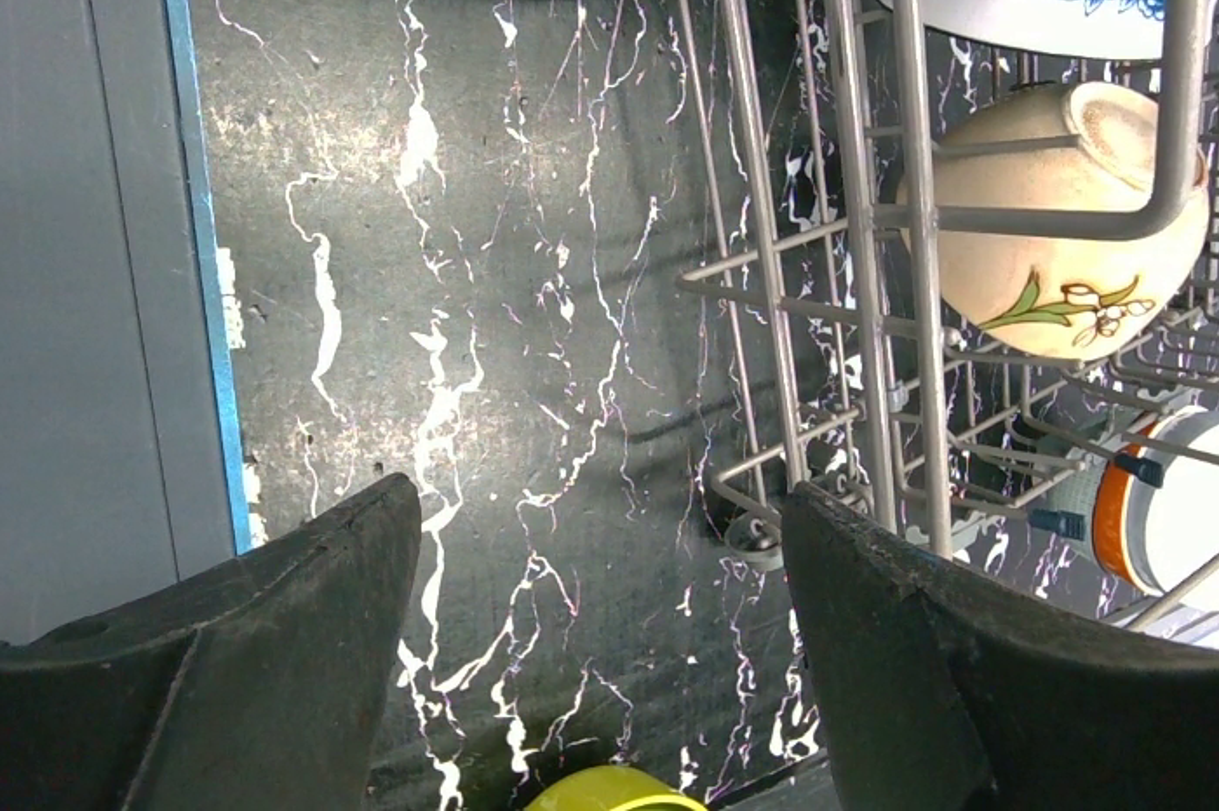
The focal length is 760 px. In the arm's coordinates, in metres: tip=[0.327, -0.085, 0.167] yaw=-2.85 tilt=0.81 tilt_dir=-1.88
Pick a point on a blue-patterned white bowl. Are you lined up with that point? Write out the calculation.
Blue-patterned white bowl: pixel (1092, 18)
Going straight down, the gripper lands at: (393, 363)
Error right in the image ≈ 0.195 m
Error up in the image ≈ 0.115 m
Image right, in the arm's axes = (cos(yaw), sin(yaw)) = (cos(-2.85), sin(-2.85)) = (-0.958, -0.287)
Image up, in the arm's axes = (-sin(yaw), cos(yaw)) = (0.287, -0.958)
Move = error right · image right + error up · image up = 0.195 · (-0.958, -0.287) + 0.115 · (0.287, -0.958) = (-0.154, -0.166) m
New position = tip + move = (0.327, -0.085) + (-0.154, -0.166) = (0.173, -0.251) m
Length of the move = √((-0.154)² + (-0.166)²) = 0.226 m
Lined up (within 0.02 m)? 0.226 ≥ 0.02, so no
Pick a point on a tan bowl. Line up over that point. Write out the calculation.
Tan bowl: pixel (1061, 296)
Going straight down, the gripper lands at: (393, 363)
Error right in the image ≈ 0.213 m
Error up in the image ≈ 0.025 m
Image right, in the arm's axes = (cos(yaw), sin(yaw)) = (cos(-2.85), sin(-2.85)) = (-0.958, -0.287)
Image up, in the arm's axes = (-sin(yaw), cos(yaw)) = (0.287, -0.958)
Move = error right · image right + error up · image up = 0.213 · (-0.958, -0.287) + 0.025 · (0.287, -0.958) = (-0.197, -0.085) m
New position = tip + move = (0.327, -0.085) + (-0.197, -0.085) = (0.130, -0.170) m
Length of the move = √((-0.197)² + (-0.085)²) = 0.215 m
Lined up already (within 0.02 m)? 0.215 ≥ 0.02, so no
